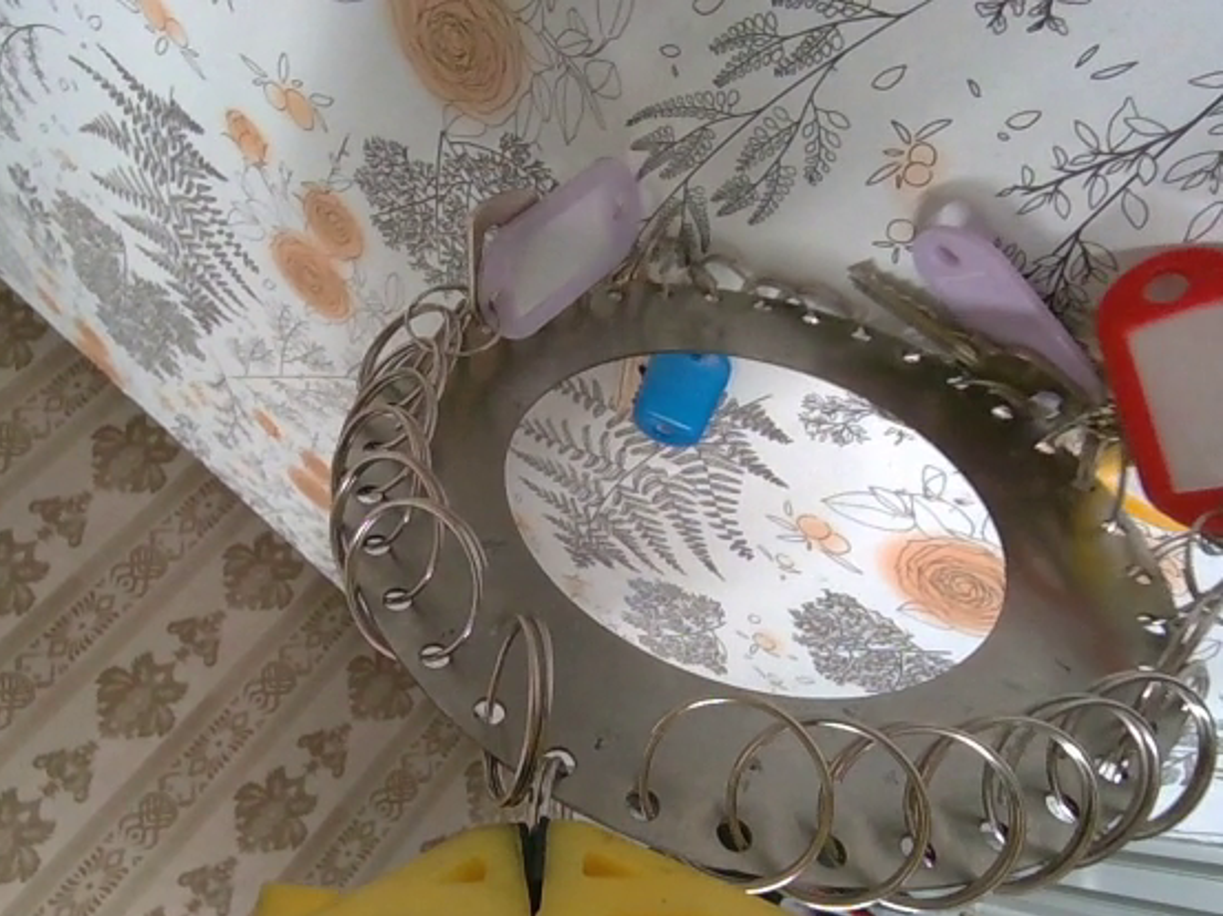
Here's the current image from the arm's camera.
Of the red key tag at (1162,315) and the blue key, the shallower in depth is the red key tag.
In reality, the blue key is 20 mm wide.
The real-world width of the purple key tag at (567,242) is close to 21 mm.
